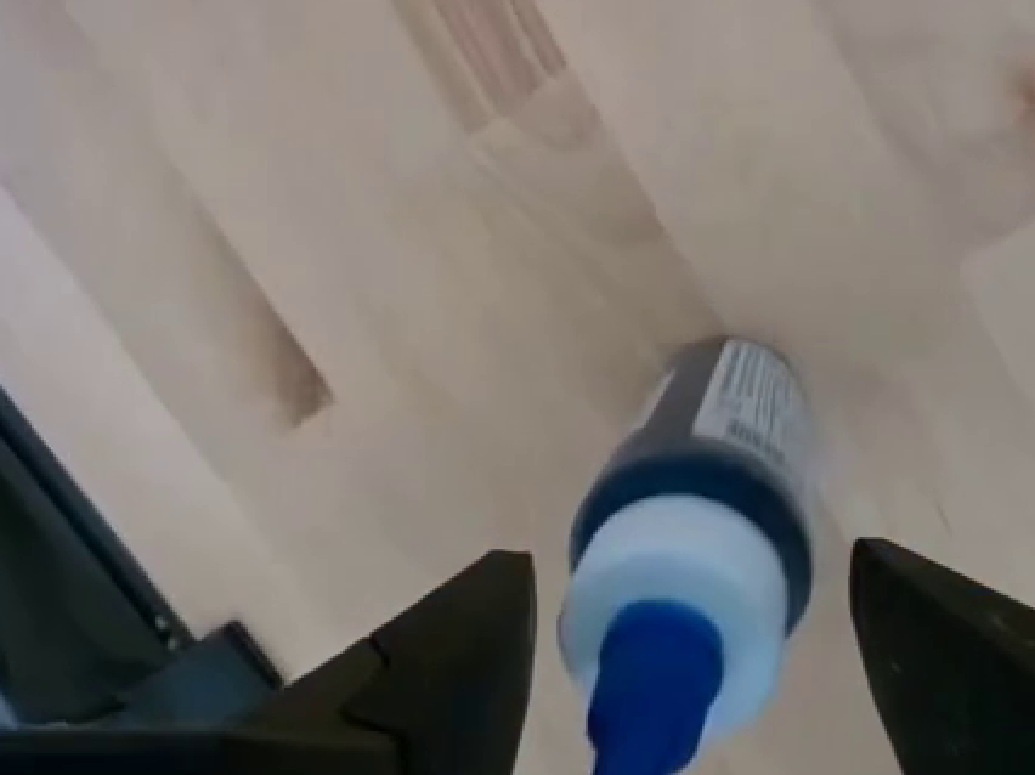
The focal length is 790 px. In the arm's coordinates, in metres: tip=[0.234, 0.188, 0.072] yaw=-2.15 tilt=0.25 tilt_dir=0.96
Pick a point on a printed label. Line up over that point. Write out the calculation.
Printed label: pixel (754, 406)
Spot straight below the gripper: (697, 568)
Error right in the image ~ 0.004 m
Error up in the image ~ 0.017 m
Image right, in the arm's axes = (cos(yaw), sin(yaw)) = (cos(-2.15), sin(-2.15)) = (-0.547, -0.837)
Image up, in the arm's axes = (-sin(yaw), cos(yaw)) = (0.837, -0.547)
Move = error right * image right + error up * image up = 0.004 * (-0.547, -0.837) + 0.017 * (0.837, -0.547) = (0.012, -0.013) m
Goal = tip + move = (0.234, 0.188) + (0.012, -0.013) = (0.246, 0.175) m
Distance to move = sqrt(0.012**2 + (-0.013)**2) = 0.018 m
Already lined up (within 0.02 m)? 0.018 < 0.02, so yes
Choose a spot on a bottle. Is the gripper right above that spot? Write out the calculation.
Bottle: pixel (691, 542)
Spot straight below the gripper: (697, 568)
Error right in the image ~ 0.003 m
Error up in the image ~ 0.017 m
Image right, in the arm's axes = (cos(yaw), sin(yaw)) = (cos(-2.15), sin(-2.15)) = (-0.547, -0.837)
Image up, in the arm's axes = (-sin(yaw), cos(yaw)) = (0.837, -0.547)
Move = error right * image right + error up * image up = 0.003 * (-0.547, -0.837) + 0.017 * (0.837, -0.547) = (0.013, -0.012) m
Goal = tip + move = (0.234, 0.188) + (0.013, -0.012) = (0.247, 0.176) m
Distance to move = sqrt(0.013**2 + (-0.012)**2) = 0.018 m
Lined up (within 0.02 m)? 0.018 < 0.02, so yes
